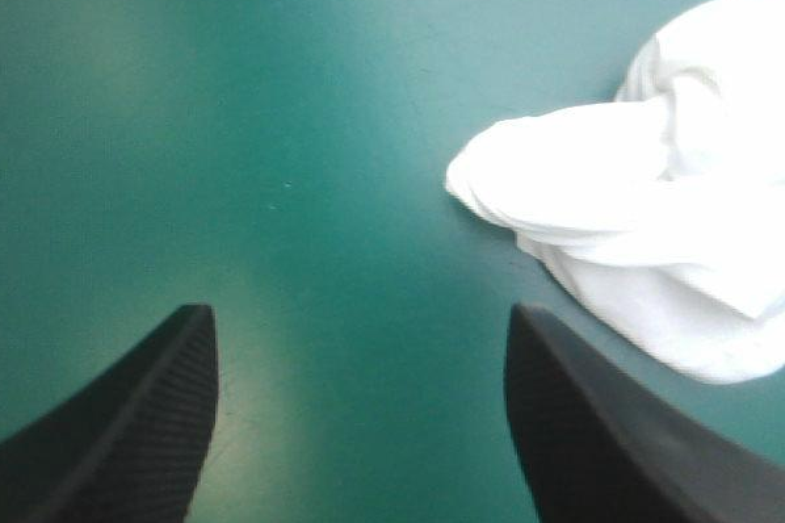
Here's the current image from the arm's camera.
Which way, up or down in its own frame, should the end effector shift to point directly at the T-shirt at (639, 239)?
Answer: Down.
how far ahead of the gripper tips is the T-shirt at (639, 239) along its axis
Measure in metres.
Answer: About 0.143 metres.
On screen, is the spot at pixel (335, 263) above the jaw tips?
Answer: Yes.
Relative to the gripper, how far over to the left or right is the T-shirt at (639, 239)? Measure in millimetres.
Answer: 116 millimetres right.
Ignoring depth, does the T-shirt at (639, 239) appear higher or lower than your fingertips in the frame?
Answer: Higher.
